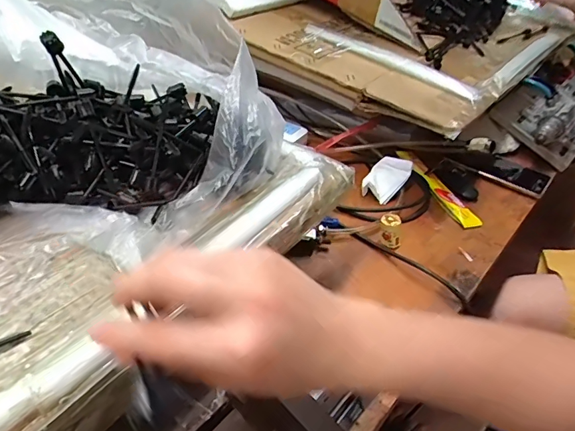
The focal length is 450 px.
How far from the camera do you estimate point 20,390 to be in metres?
0.244

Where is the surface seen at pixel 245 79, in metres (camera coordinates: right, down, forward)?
(-0.036, -0.118, 0.387)

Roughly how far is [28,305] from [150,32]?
1.198ft

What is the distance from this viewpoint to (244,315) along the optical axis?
198 mm

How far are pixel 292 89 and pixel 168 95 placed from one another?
39.4 centimetres

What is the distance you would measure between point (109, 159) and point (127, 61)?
124 mm

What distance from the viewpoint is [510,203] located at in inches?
27.82

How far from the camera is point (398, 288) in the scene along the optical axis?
0.541 metres

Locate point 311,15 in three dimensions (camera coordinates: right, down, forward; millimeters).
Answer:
(46, -392, 881)

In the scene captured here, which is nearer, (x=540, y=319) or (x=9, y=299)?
(x=9, y=299)

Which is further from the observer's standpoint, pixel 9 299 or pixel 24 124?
pixel 24 124

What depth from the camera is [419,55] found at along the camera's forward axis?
2.582ft

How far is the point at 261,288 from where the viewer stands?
0.211 meters

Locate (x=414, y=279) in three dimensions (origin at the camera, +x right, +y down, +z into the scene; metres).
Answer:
(0.156, 0.078, 0.550)

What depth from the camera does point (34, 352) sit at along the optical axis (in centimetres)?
27.8

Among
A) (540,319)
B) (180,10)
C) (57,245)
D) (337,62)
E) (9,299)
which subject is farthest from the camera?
(337,62)

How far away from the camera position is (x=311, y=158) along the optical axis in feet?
1.536

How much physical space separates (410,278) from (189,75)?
0.346 m

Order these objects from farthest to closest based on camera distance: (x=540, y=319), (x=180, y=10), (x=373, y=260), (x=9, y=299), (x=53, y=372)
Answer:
(x=540, y=319)
(x=373, y=260)
(x=180, y=10)
(x=9, y=299)
(x=53, y=372)

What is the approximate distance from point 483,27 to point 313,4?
13.70 inches

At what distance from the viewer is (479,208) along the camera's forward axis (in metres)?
0.671

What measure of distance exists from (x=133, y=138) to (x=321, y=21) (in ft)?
1.948

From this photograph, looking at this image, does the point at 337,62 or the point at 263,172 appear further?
the point at 337,62
